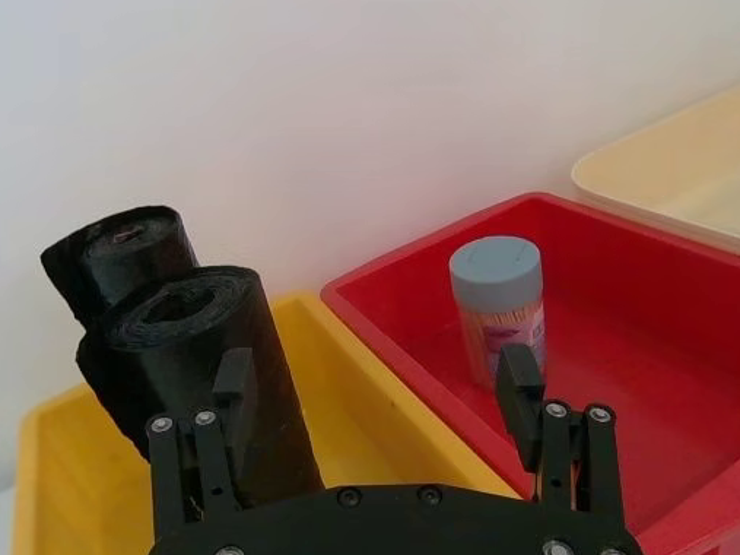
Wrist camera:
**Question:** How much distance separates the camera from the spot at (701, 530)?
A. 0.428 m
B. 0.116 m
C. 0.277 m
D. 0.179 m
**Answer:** D.

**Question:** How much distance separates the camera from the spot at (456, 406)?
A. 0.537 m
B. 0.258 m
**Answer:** B.

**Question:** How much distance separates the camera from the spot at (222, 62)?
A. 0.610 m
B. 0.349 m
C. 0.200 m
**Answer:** B.

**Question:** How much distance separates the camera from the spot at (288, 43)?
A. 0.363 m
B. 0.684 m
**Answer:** A.

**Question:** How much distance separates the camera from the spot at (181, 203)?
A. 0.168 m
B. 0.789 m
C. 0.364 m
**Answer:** C.

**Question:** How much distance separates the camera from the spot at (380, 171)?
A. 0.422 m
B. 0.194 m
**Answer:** A.

